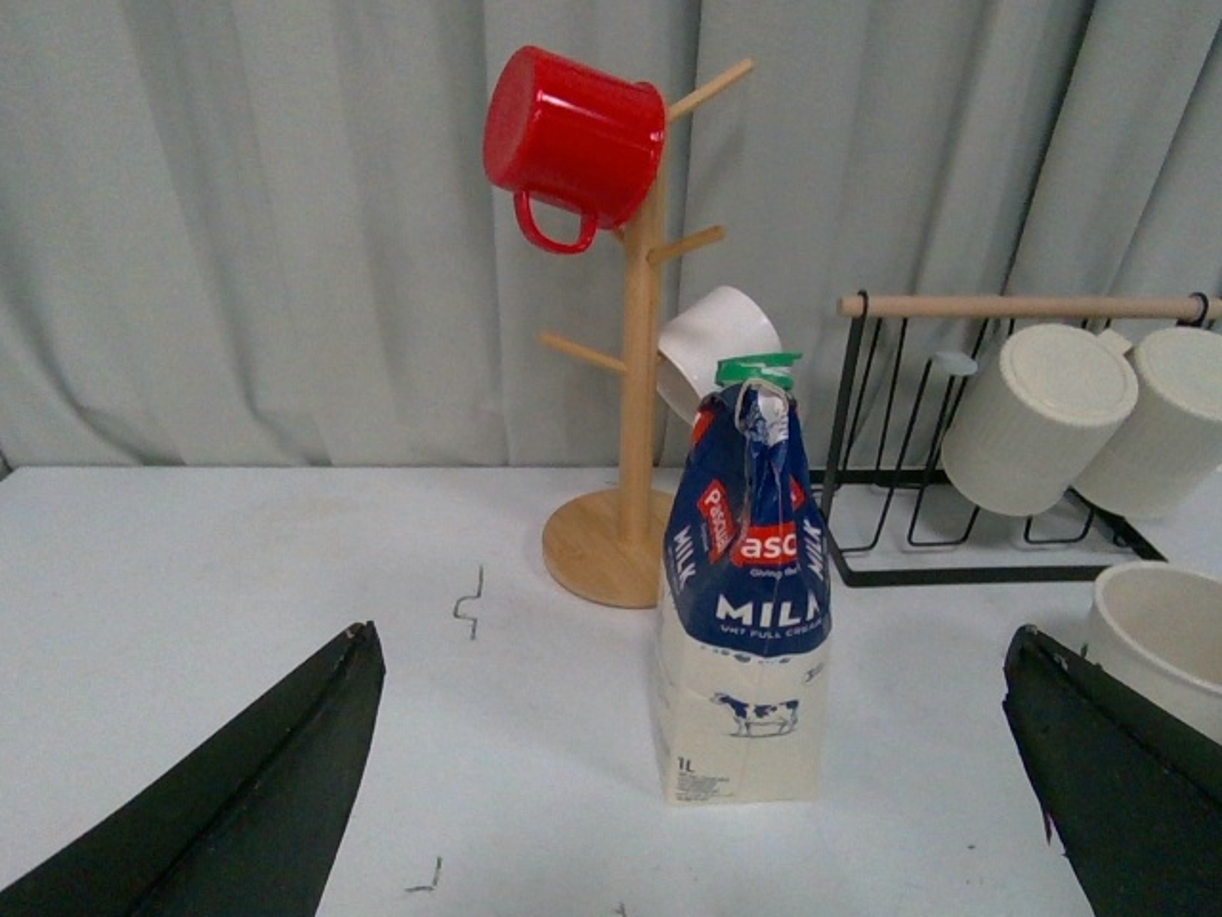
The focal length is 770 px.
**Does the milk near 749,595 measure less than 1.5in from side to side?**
No

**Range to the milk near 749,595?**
11.6in

